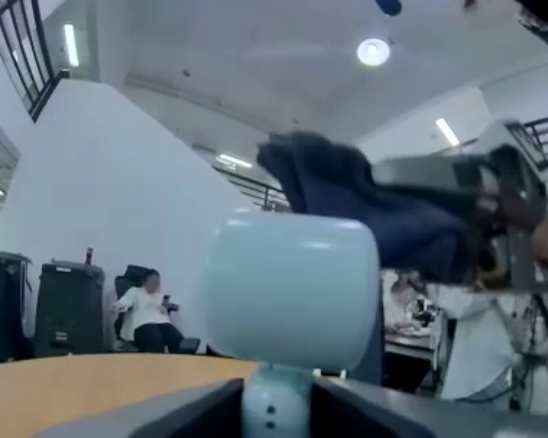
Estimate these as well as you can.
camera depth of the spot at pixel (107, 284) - 192.0 cm.
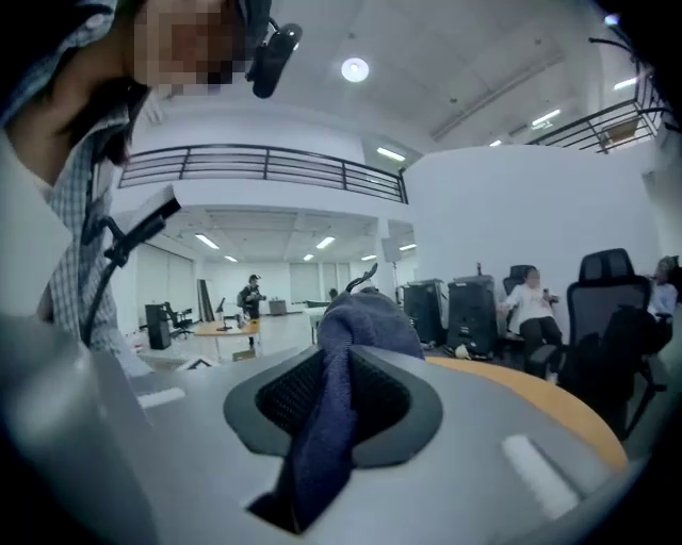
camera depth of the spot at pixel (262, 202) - 212.0 cm.
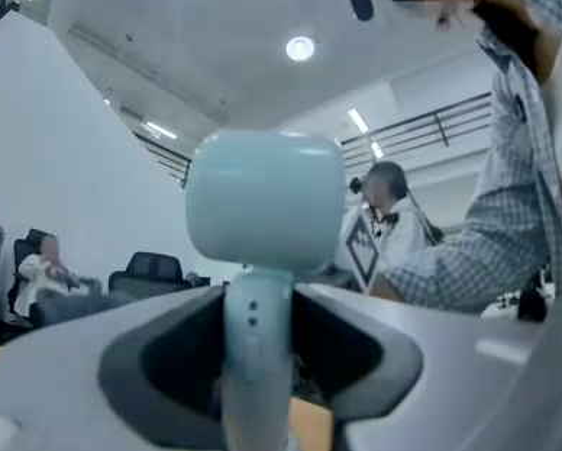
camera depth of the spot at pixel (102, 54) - 324.9 cm.
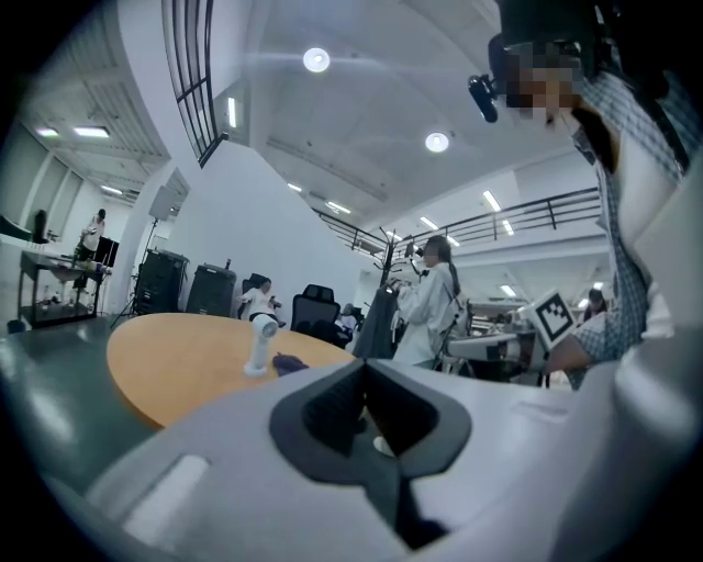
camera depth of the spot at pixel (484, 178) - 346.4 cm.
